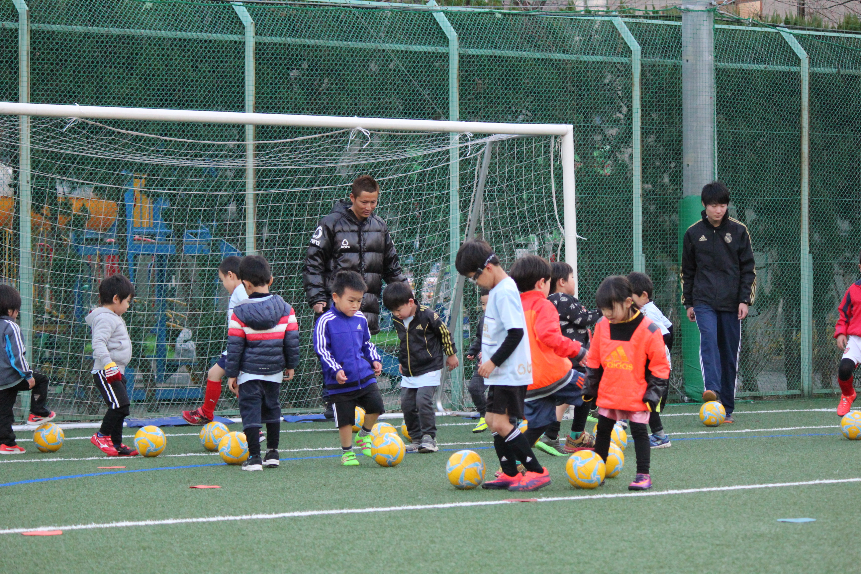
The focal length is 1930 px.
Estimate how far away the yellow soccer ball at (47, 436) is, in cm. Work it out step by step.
Opposite edges: (33, 437), (64, 437)
True size ≈ 24.5 cm
Apparent size = 64 - 33 = 31 px
Depth = focal length · true size / apparent size = 1930 · 24.5 / 31 = 1525.3 cm
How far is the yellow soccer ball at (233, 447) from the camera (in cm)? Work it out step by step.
Opposite edges: (233, 431), (233, 464)
True size ≈ 23.4 cm
Apparent size = 464 - 431 = 33 px
Depth = focal length · true size / apparent size = 1930 · 23.4 / 33 = 1368.5 cm
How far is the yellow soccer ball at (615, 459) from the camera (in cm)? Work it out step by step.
Opposite edges: (613, 442), (606, 477)
True size ≈ 21.6 cm
Apparent size = √((613 - 606)² + (477 - 442)²) = 36 px
Depth = focal length · true size / apparent size = 1930 · 21.6 / 36 = 1158.0 cm
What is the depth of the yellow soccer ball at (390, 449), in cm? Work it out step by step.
Opposite edges: (371, 449), (405, 449)
True size ≈ 23.6 cm
Apparent size = 405 - 371 = 34 px
Depth = focal length · true size / apparent size = 1930 · 23.6 / 34 = 1339.6 cm
